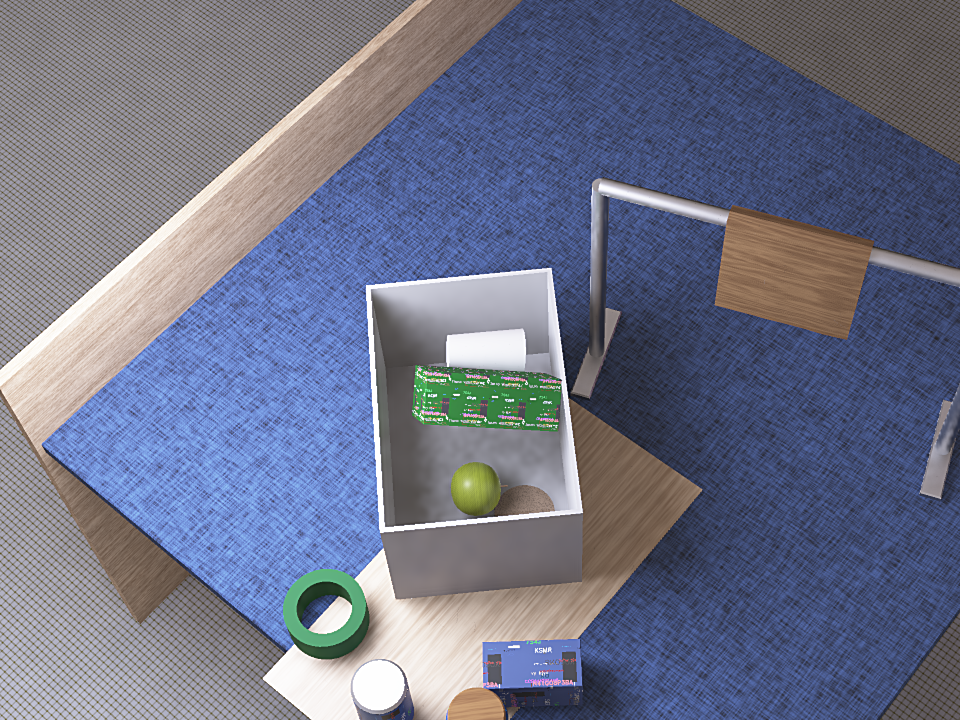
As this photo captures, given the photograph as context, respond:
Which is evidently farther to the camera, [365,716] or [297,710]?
[297,710]

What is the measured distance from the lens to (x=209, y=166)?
3.564 metres

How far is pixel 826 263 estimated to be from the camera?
2.054m

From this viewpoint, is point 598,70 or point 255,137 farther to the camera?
point 255,137

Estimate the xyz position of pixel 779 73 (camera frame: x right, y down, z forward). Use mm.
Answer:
(500, -478, 2732)

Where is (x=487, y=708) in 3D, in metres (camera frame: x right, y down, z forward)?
(0.009, 0.438, 2.056)

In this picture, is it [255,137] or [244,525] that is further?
[255,137]

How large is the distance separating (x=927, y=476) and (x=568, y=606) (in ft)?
1.790

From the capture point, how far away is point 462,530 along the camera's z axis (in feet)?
6.901

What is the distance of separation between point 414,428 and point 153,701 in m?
0.886

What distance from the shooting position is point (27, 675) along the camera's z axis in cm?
297.9

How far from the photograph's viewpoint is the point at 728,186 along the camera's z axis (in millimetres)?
2617

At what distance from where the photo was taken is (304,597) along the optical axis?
2252 millimetres

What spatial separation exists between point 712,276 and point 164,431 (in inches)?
34.10

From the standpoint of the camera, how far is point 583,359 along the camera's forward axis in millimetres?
2452

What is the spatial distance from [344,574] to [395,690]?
21.5cm

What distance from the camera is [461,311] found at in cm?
235.0
